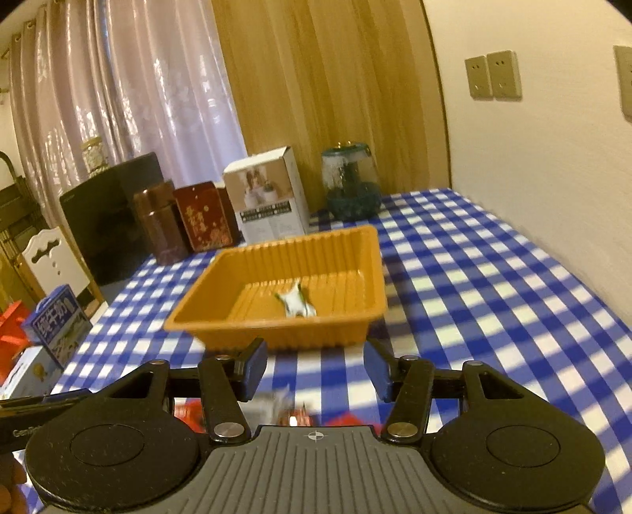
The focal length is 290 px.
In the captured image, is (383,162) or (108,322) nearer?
(108,322)

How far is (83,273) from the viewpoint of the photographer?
4.088 ft

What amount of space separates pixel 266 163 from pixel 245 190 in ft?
0.237

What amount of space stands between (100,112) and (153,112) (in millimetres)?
363

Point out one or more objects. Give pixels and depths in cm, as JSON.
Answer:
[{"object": "tray", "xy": [276, 337], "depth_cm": 33.5}]

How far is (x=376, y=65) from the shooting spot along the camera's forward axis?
56.3 centimetres

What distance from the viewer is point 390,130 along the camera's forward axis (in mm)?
648

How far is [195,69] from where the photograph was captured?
1.184 metres

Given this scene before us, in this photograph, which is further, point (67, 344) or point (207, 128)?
point (207, 128)

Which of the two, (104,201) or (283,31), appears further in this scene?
(104,201)

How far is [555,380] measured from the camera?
0.687 feet

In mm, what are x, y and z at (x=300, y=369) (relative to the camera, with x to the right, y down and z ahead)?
(-17, 107, 322)

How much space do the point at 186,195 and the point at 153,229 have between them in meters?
0.118

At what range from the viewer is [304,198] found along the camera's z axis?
0.676 metres

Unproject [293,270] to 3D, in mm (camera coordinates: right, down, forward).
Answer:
(-36, -5, 488)

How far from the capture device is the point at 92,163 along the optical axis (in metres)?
0.756

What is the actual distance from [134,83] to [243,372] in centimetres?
182.3

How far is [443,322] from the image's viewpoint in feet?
1.088
